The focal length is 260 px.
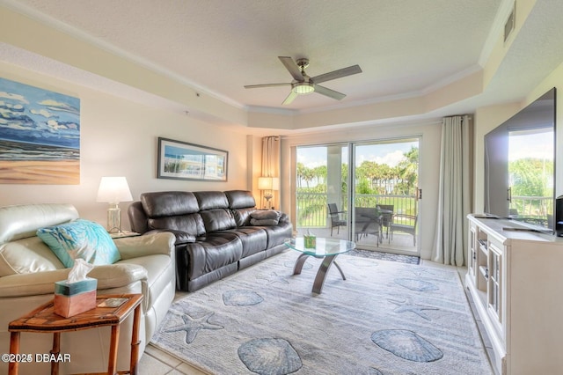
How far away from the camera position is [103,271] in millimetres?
1484

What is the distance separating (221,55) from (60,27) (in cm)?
137

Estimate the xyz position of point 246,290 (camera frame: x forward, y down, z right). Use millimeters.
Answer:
(2797, 1101, -373)

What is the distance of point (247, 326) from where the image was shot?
209cm

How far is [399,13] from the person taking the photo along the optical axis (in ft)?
6.80

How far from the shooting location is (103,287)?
57.8 inches

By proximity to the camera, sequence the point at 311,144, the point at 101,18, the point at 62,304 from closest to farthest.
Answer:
1. the point at 62,304
2. the point at 101,18
3. the point at 311,144

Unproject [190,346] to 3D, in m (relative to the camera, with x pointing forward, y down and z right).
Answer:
(1.82, 1.11, -0.64)

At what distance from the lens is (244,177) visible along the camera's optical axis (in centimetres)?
542

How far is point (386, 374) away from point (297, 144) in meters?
4.35

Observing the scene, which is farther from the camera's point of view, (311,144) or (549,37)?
(311,144)

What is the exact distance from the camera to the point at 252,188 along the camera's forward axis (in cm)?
544

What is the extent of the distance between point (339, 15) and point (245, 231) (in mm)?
2741

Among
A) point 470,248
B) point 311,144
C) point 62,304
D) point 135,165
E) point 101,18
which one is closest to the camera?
point 62,304

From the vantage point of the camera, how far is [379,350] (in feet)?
5.87

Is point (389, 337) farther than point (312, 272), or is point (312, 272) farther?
point (312, 272)

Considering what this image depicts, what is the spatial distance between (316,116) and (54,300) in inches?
169

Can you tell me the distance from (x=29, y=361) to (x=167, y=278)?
0.92m

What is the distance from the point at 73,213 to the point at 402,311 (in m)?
3.02

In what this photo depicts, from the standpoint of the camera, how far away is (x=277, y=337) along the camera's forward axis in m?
1.93

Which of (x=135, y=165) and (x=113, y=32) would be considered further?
(x=135, y=165)

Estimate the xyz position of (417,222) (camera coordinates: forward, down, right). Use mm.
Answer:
(4375, 584, 2283)

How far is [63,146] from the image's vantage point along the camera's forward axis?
8.77ft
